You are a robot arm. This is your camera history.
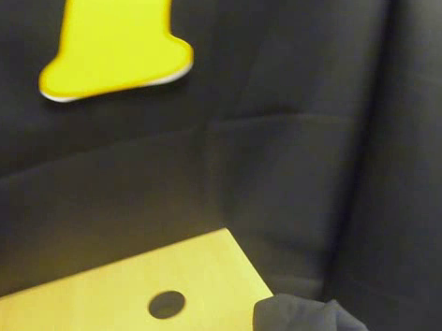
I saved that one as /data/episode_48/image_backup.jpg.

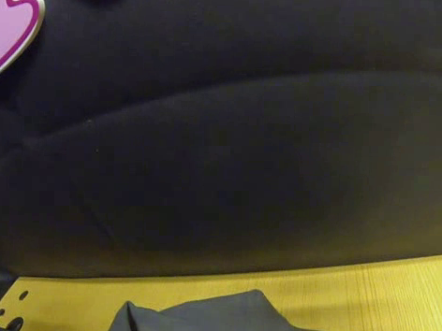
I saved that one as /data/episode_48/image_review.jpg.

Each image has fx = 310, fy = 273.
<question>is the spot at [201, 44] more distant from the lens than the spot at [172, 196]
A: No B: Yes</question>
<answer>A</answer>
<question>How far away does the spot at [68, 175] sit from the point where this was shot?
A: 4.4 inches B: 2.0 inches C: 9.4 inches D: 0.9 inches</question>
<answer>C</answer>
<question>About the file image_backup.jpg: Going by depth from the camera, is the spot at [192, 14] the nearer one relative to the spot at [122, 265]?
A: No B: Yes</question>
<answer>B</answer>
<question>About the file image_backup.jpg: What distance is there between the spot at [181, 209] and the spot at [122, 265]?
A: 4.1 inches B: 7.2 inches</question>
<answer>B</answer>
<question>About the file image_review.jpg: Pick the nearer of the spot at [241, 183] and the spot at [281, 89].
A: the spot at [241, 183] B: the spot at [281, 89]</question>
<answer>B</answer>
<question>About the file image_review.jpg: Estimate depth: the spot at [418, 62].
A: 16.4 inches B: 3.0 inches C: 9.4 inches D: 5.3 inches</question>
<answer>D</answer>
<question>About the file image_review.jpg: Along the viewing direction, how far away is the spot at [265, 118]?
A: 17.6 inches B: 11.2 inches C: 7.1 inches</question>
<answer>C</answer>
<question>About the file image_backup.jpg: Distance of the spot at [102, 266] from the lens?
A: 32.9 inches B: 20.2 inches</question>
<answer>B</answer>
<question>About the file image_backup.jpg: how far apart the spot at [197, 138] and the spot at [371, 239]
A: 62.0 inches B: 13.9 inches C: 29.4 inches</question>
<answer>B</answer>
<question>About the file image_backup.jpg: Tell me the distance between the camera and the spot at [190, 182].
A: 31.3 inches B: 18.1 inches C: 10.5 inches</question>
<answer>B</answer>
